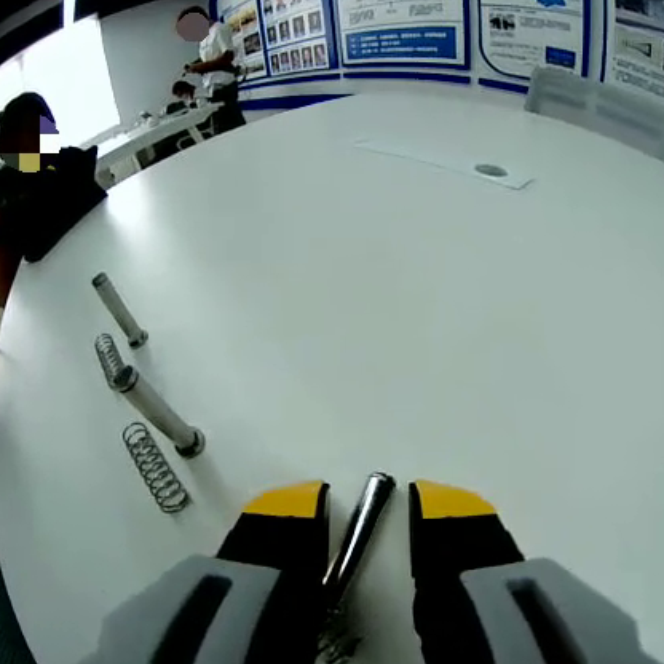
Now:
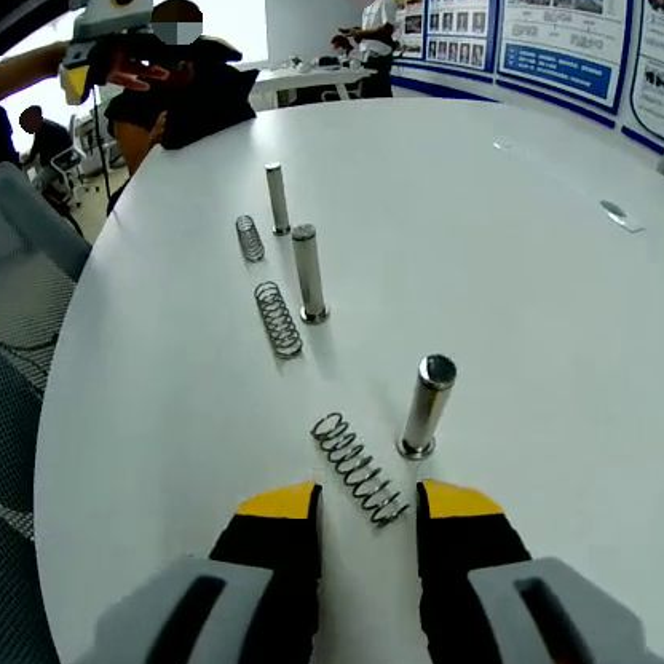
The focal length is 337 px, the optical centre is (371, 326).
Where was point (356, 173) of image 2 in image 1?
[208, 231]
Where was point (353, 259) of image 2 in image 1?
[220, 348]
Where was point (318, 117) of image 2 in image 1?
[171, 172]
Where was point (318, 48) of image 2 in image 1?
[164, 97]
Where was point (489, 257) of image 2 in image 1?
[368, 287]
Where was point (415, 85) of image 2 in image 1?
[266, 103]
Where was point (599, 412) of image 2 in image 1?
[548, 430]
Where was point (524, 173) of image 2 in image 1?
[386, 165]
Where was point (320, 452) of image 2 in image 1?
hidden
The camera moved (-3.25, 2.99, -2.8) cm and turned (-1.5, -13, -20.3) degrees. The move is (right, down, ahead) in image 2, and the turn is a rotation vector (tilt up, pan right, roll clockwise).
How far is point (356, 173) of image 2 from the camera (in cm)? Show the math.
Match in image 1: (208, 231)
Lens distortion: too large to triangulate
Estimated depth: about 34.5 cm
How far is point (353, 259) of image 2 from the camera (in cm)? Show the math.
Match in image 1: (220, 348)
Lens distortion: too large to triangulate
Estimated depth: about 23.1 cm
